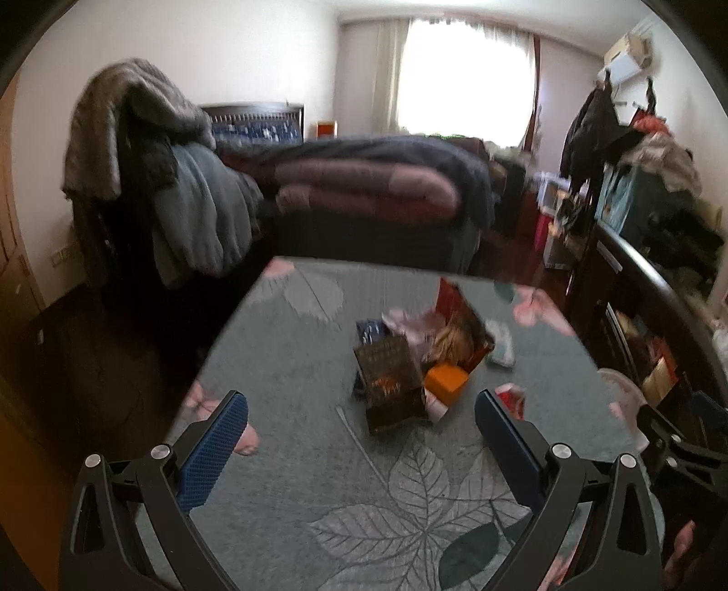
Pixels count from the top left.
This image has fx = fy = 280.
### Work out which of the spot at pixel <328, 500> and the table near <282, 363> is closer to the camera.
the spot at pixel <328, 500>

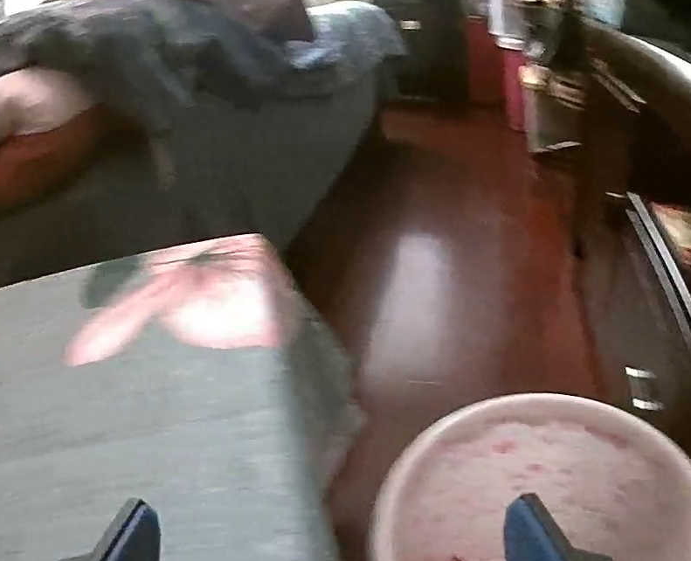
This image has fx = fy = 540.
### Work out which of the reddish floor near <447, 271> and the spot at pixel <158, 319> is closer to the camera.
the spot at pixel <158, 319>

